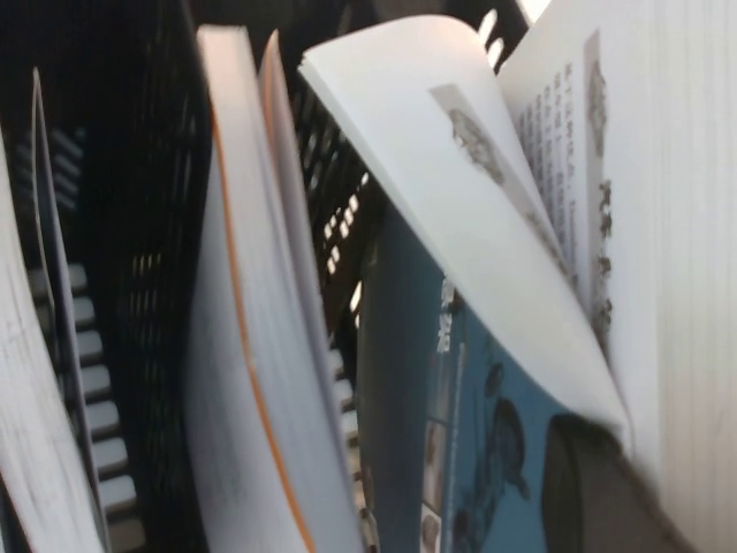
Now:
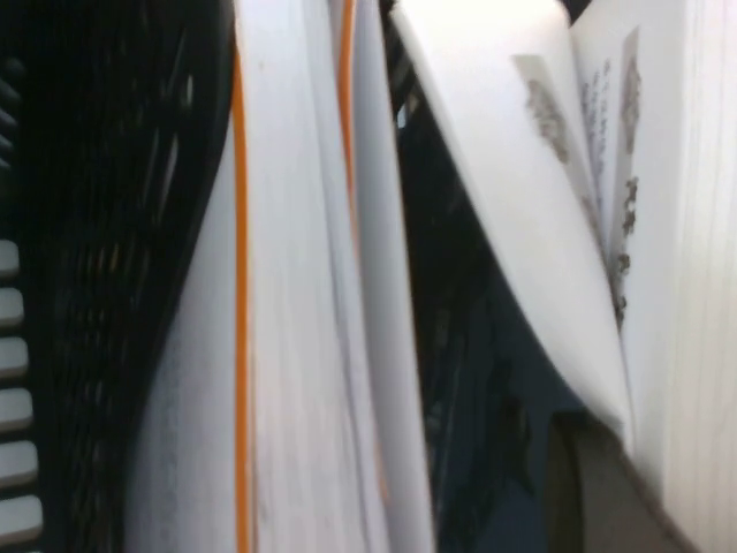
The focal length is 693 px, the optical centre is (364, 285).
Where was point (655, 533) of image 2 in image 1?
on the gripper
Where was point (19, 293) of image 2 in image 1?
[89, 300]
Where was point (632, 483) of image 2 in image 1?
on the gripper
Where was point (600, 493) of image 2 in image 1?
on the gripper
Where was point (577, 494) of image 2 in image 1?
on the gripper
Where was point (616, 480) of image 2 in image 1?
on the gripper
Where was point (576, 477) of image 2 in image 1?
on the gripper
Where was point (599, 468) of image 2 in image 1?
on the gripper
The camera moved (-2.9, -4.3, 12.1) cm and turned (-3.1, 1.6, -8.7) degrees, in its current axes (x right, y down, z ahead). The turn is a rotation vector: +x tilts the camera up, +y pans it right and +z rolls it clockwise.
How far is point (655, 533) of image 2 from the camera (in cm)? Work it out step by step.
Match in image 1: it moves with the camera, so can't triangulate
Depth by eye ≈ 7.6 cm
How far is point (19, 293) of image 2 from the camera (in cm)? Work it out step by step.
Match in image 1: (89, 300)
Lens distortion: small
With the camera's turn undone = (89, 300) rotated by (3.1, -1.6, 8.7) degrees = (70, 219)
Parallax in y = 219 - 293 = -74 px
Pixels from centre = 219 - 285 = -66 px
Depth = (focal length · move down - pixels from centre · move ahead) / parallax = (693 · (-4.3) - (-66) · 12.1) / (-74) = (-2979.9 - (-798.6)) / (-74) = -2181.3 / (-74) = 29.5 cm
